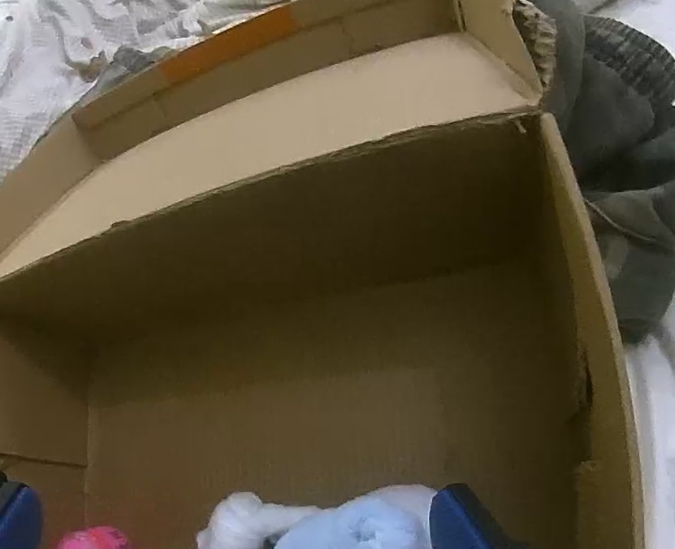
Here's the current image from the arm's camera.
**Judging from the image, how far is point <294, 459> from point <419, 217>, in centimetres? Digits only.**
12.5

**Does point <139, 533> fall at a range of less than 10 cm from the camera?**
no

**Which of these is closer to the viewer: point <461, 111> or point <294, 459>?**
point <461, 111>

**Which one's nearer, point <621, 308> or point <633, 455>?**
point <633, 455>

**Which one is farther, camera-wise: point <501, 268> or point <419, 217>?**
point <501, 268>

